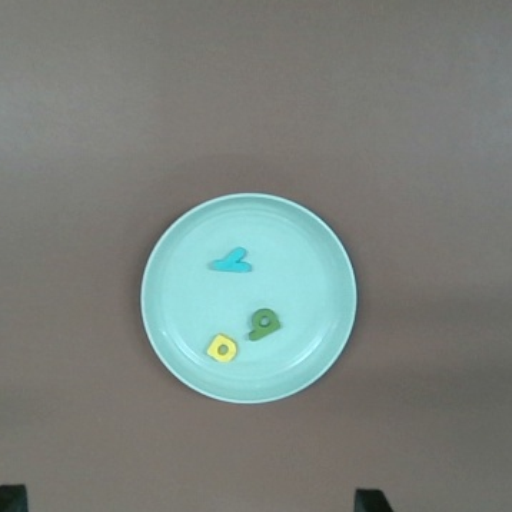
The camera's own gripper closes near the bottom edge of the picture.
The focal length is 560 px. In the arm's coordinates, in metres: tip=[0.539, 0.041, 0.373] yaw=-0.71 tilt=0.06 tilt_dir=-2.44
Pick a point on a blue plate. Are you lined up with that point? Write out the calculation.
Blue plate: pixel (249, 282)
Spot straight below the gripper: (221, 293)
Gap right in the image: about 0.027 m
Gap up in the image: about 0.010 m
Image right, in the arm's axes = (cos(yaw), sin(yaw)) = (cos(-0.71), sin(-0.71)) = (0.758, -0.652)
Image up, in the arm's axes = (-sin(yaw), cos(yaw)) = (0.652, 0.758)
Move = gap right * image right + gap up * image up = 0.027 * (0.758, -0.652) + 0.010 * (0.652, 0.758) = (0.027, -0.010) m
New position = tip + move = (0.539, 0.041) + (0.027, -0.010) = (0.566, 0.031) m
Distance to move = sqrt(0.027^2 + (-0.010)^2) = 0.029 m
Lined up (within 0.02 m)? 0.029 >= 0.02, so no
